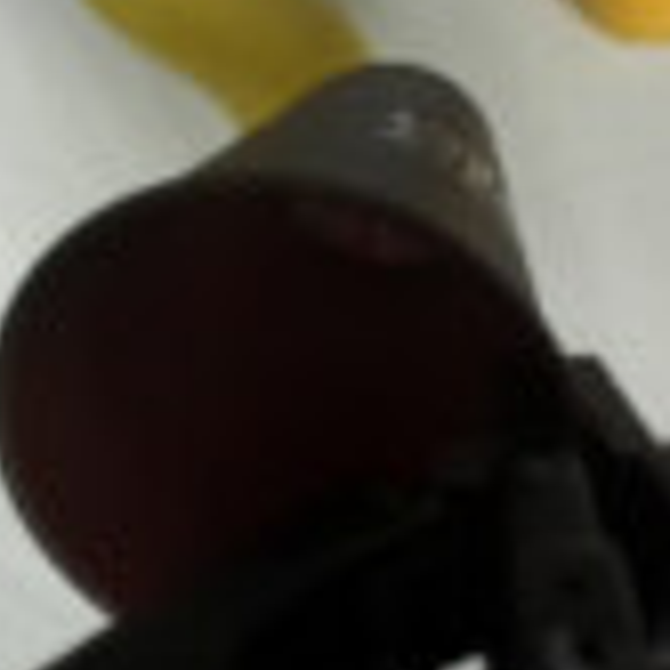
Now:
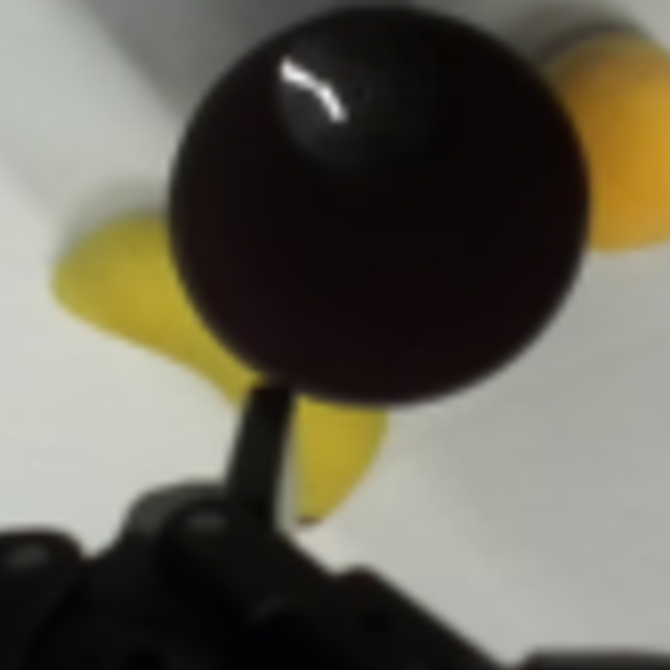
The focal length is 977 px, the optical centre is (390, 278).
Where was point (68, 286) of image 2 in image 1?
out of view
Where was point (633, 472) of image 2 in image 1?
[592, 294]
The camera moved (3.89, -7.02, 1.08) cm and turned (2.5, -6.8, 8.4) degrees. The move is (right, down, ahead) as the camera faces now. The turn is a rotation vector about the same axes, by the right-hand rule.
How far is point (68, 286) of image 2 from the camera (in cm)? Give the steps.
Same point in image 1: out of view, so can't triangulate
Depth ≈ 33.0 cm
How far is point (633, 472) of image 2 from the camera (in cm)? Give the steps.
Same point in image 1: (592, 294)
Lens distortion: small
Corrected for the turn = (592, 294) rotated by (-2.5, 6.8, -8.4) degrees = (720, 298)
Disparity in y = 298 − 472 = -174 px
Pixels from centre = 298 − 278 = 20 px
Depth = (focal length × move down − pixels from centre × move ahead) / disparity = (977 × (-7.02) − 20 × 1.08) / (-174) = (-6858.54 − 21.6) / (-174) = -6880.14 / (-174) = 39.5 cm
